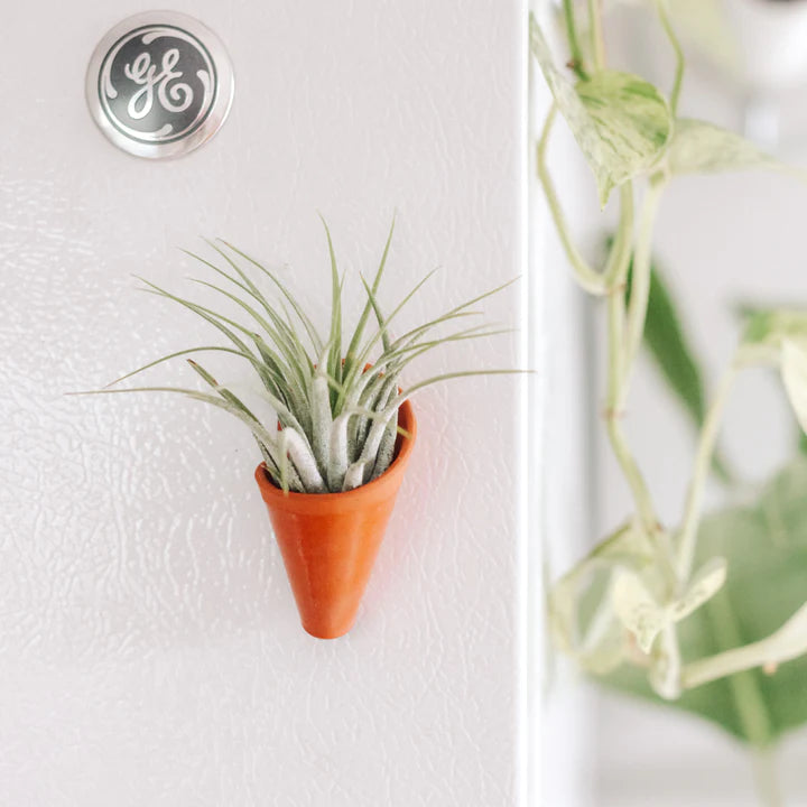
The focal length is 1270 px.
The ge logo badge @ column 159, row 84 and the variegated leaf @ column 609, row 119 sit about eleven centimetres from each other.
The variegated leaf @ column 609, row 119 lies at roughly thirty-one centimetres from the camera.
Between the plant stem @ column 617, row 415 and the ge logo badge, the object deeper in the scene is the plant stem.
The vector from the cone-shaped pot @ column 334, row 538 to the point at column 722, row 546 has a length of eighteen centimetres.
